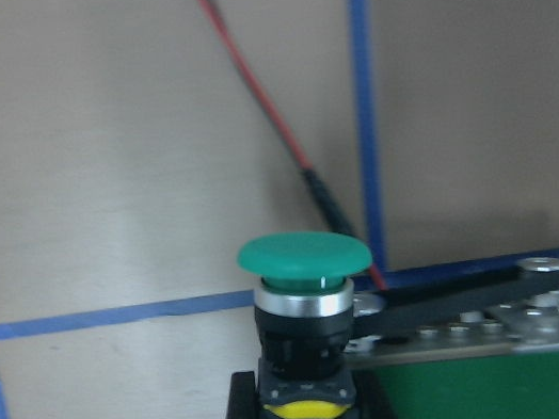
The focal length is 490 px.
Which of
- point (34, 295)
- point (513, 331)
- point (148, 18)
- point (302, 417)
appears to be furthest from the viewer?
point (34, 295)

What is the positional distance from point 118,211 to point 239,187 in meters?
0.071

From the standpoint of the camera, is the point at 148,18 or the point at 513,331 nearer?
the point at 513,331

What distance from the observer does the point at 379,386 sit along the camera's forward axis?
14.4cm

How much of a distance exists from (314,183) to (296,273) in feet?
0.462

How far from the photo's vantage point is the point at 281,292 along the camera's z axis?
14.2 centimetres

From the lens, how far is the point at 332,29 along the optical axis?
26.8 cm

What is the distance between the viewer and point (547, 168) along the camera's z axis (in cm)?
28.0

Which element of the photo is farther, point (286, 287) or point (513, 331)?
point (513, 331)

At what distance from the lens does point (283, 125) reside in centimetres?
27.3

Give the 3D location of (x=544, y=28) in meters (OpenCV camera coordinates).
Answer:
(0.141, -0.096, 0.269)

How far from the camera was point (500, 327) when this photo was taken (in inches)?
9.09

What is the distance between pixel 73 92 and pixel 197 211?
94 mm

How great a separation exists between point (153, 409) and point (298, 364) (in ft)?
0.639

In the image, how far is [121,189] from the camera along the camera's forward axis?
0.279 metres

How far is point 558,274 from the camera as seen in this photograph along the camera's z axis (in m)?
0.247

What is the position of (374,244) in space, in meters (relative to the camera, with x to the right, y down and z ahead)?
(0.055, 0.020, 0.285)

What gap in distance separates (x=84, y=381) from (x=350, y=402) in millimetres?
217

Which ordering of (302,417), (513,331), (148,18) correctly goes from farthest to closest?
(148,18) > (513,331) > (302,417)

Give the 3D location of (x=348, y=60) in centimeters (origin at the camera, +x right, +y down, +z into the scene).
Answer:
(3.7, -8.0, 27.0)

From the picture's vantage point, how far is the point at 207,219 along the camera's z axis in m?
0.282

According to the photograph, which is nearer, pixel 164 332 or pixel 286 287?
pixel 286 287

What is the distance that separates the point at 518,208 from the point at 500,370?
102 millimetres
